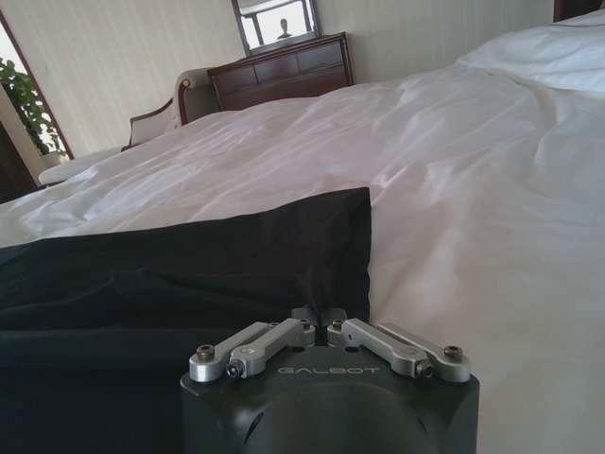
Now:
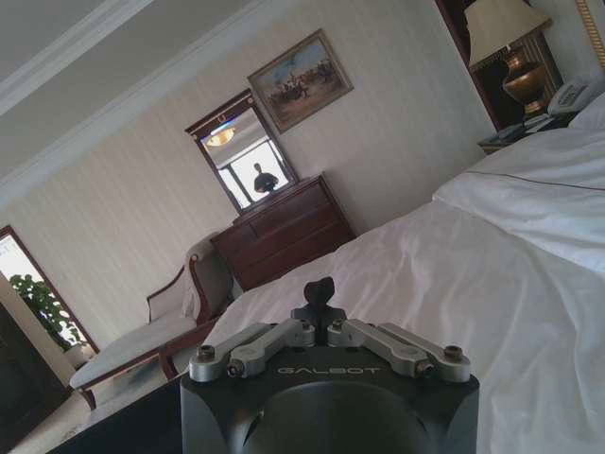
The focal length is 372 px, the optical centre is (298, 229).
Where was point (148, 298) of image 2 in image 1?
[132, 120]
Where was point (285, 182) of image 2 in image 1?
[305, 33]
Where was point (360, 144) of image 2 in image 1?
[400, 13]
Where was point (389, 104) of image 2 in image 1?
out of view
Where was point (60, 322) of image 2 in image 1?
[41, 124]
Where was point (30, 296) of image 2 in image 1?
[11, 86]
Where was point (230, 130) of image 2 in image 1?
out of view
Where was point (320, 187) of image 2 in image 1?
[340, 47]
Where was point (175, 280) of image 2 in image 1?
[163, 109]
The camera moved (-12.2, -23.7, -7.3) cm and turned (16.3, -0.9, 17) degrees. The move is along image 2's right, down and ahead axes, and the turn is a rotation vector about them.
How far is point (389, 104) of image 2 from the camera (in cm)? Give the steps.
In image 1: out of view, so can't triangulate
Estimated depth ≈ 340.8 cm
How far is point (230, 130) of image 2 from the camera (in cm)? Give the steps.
In image 1: out of view, so can't triangulate
Estimated depth ≈ 354.8 cm
